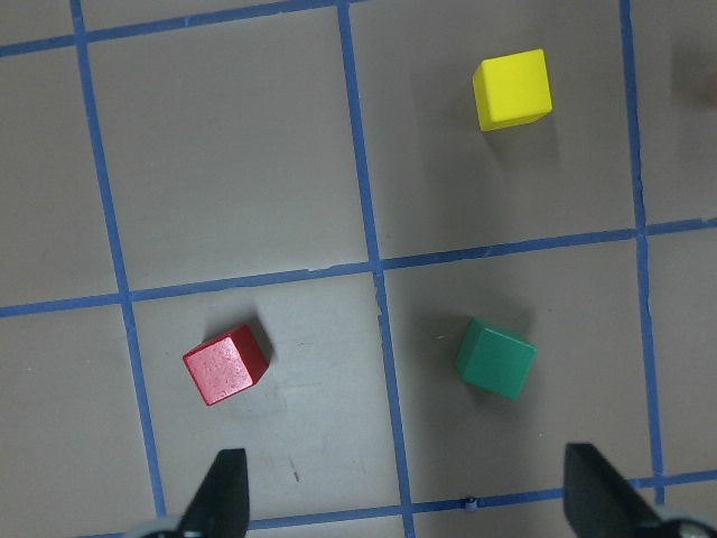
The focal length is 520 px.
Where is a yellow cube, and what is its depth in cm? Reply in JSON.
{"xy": [511, 86], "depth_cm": 41.6}
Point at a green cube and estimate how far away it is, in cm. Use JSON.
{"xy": [494, 361], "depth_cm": 43.5}
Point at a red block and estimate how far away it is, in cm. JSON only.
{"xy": [227, 364], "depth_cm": 44.5}
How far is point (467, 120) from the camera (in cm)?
46.7
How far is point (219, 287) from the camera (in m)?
0.490
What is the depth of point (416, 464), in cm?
50.0
